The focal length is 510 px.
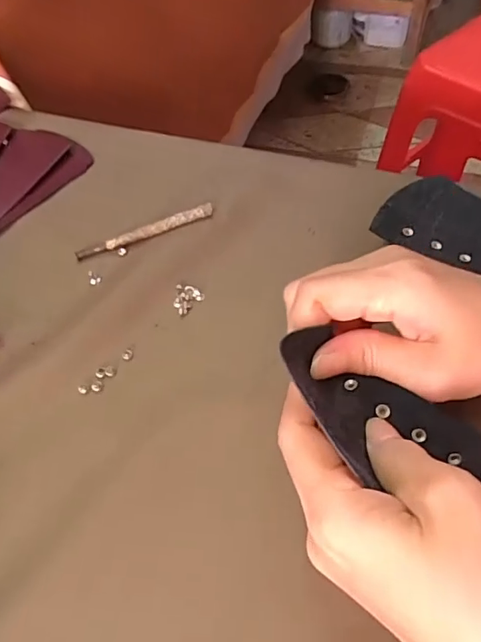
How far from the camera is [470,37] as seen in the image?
2.944 feet

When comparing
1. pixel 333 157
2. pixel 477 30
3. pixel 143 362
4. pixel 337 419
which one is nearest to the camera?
pixel 337 419

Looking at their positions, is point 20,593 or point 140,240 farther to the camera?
point 140,240

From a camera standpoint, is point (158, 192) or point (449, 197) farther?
point (158, 192)

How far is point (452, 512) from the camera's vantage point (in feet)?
0.522

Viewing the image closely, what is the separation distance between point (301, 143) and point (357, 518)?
1470mm

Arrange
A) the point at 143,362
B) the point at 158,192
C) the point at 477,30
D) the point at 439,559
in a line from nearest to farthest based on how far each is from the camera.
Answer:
the point at 439,559 → the point at 143,362 → the point at 158,192 → the point at 477,30

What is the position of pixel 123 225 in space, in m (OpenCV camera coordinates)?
(-0.082, -0.067, 0.355)

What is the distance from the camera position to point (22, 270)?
0.334 metres

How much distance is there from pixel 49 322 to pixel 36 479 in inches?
3.95

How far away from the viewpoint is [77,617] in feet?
0.683

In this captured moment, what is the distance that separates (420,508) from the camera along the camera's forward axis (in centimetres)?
16.6

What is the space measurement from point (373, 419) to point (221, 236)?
0.550 feet

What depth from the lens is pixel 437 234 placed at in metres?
0.306

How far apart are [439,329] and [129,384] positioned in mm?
162

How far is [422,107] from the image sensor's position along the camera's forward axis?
0.927 m

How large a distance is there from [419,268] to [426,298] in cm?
1.3

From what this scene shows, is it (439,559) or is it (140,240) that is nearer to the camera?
(439,559)

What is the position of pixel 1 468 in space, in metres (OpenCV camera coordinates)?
(-0.115, 0.071, 0.245)

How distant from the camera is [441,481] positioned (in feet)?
0.546

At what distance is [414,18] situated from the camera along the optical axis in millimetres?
1566

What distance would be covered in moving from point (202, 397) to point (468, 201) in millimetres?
207

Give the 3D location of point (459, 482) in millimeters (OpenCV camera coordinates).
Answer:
(71, 53, 166)
